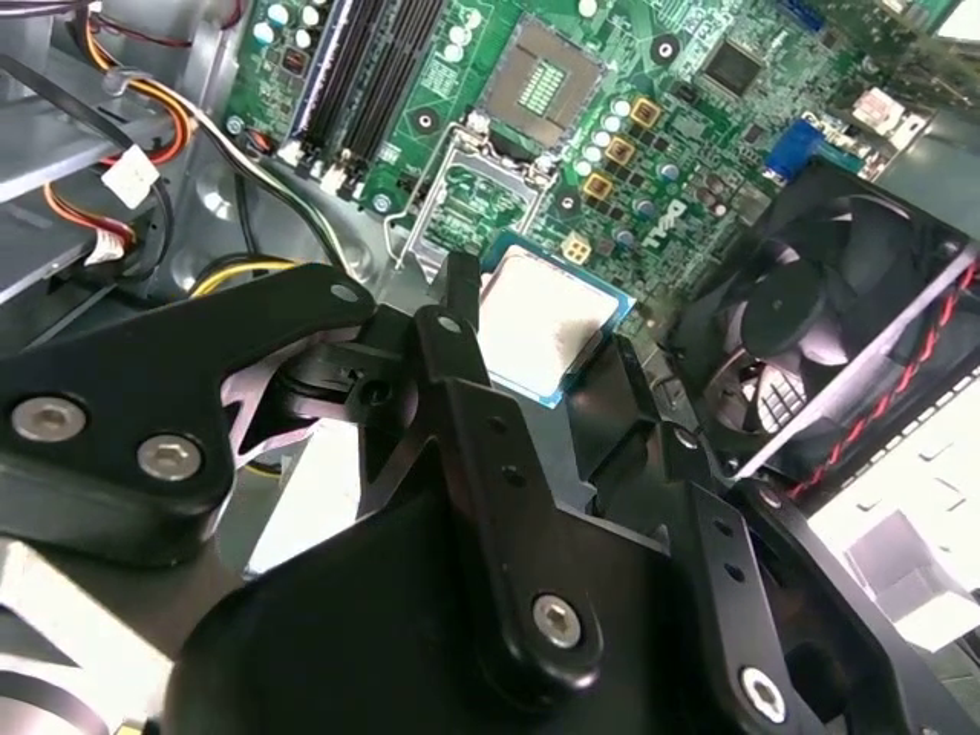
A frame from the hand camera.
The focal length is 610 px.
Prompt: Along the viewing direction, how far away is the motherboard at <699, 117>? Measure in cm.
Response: I'd estimate 27 centimeters.

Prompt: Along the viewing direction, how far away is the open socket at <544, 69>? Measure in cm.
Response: I'd estimate 26 centimeters.

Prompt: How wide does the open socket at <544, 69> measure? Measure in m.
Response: roughly 0.04 meters

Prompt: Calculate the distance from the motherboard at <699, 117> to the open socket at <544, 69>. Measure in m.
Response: ~0.07 meters

